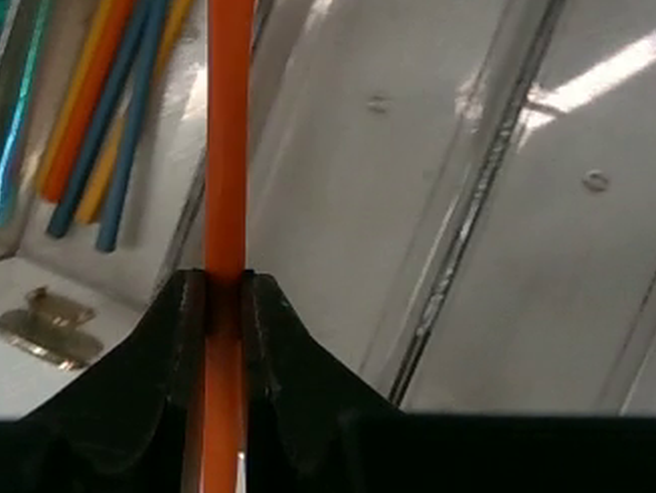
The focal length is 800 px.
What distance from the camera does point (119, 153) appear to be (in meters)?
0.295

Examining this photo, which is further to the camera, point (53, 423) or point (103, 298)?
point (103, 298)

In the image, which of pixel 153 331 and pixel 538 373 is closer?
pixel 153 331

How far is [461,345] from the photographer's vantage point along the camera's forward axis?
298 millimetres

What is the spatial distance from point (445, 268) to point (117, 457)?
0.771ft

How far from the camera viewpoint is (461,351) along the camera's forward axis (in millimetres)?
298

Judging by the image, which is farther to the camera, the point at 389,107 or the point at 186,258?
the point at 389,107

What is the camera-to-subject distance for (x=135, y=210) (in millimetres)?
306

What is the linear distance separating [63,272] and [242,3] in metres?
0.228

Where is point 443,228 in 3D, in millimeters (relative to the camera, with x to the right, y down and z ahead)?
(41, -7, 293)

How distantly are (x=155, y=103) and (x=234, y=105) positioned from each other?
0.637ft

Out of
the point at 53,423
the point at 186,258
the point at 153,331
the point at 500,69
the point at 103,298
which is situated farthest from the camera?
the point at 103,298

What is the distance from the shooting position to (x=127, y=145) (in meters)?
0.294

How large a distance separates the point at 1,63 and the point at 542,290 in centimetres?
21.9

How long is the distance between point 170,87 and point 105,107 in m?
0.026

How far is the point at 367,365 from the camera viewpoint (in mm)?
303

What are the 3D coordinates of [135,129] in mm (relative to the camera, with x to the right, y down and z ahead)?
(-73, -44, 294)

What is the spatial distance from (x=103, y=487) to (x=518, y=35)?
0.257 meters

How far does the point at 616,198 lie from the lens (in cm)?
28.5

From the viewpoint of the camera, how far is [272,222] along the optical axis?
300mm

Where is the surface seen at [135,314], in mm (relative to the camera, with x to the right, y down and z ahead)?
(-76, 27, 308)

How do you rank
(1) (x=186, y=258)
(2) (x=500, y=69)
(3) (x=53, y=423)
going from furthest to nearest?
1. (2) (x=500, y=69)
2. (1) (x=186, y=258)
3. (3) (x=53, y=423)

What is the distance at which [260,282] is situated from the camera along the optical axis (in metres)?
0.135
